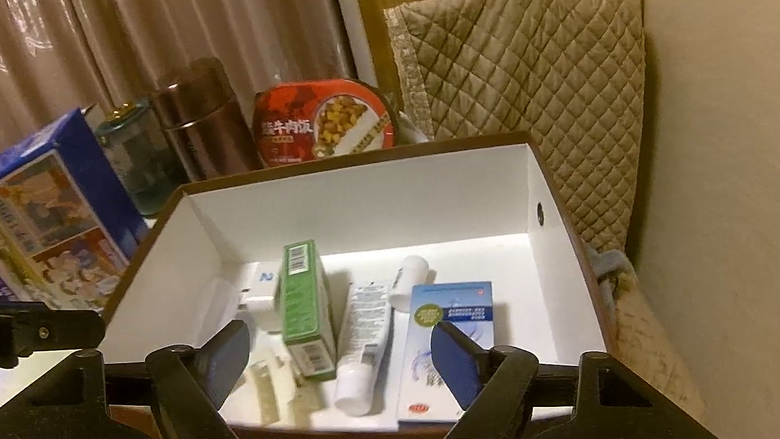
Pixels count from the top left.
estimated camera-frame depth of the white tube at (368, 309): 366 mm
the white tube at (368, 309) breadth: 37 mm
